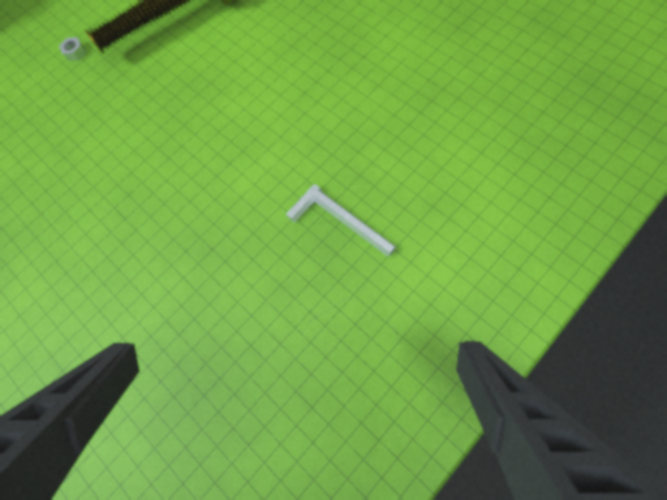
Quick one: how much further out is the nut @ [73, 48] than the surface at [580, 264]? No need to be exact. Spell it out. seven centimetres
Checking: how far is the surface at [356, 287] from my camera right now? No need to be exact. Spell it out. twenty-one centimetres
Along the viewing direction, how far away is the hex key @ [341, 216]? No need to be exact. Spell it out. twenty-two centimetres
